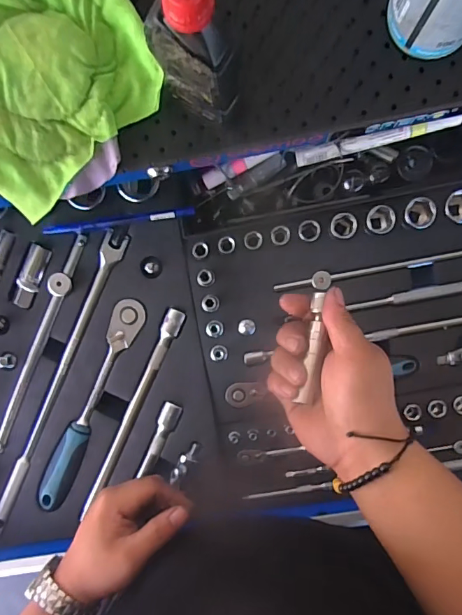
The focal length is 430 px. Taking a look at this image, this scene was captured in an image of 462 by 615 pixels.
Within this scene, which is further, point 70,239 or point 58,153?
point 70,239

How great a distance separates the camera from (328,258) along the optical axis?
425 mm

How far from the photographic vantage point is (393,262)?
1.407ft

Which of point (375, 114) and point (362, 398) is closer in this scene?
point (362, 398)

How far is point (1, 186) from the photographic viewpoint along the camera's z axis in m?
0.354

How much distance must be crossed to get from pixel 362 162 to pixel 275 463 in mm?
310

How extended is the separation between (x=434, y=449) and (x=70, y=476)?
378 mm

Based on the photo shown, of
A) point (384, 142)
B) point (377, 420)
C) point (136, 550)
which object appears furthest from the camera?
point (384, 142)

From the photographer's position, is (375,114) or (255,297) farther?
(255,297)

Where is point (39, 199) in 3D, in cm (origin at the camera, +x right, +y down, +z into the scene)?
(-15.6, -8.5, 36.1)

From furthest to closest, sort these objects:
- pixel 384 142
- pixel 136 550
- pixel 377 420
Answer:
pixel 384 142
pixel 136 550
pixel 377 420

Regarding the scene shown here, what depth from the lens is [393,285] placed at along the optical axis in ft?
1.408

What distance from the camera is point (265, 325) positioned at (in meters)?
0.436

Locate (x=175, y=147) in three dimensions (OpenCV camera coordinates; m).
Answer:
(-0.044, -0.124, 0.358)

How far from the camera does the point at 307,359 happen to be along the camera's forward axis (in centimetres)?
34.7

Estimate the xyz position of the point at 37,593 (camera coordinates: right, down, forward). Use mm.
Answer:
(-165, 244, 337)

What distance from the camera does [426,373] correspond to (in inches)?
16.67

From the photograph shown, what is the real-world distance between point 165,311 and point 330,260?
170mm

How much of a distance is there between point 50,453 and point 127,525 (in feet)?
0.454

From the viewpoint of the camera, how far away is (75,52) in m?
0.334

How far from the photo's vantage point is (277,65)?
0.354 metres

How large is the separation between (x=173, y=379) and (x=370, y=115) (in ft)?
0.945

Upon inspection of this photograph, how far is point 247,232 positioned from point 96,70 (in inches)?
6.93
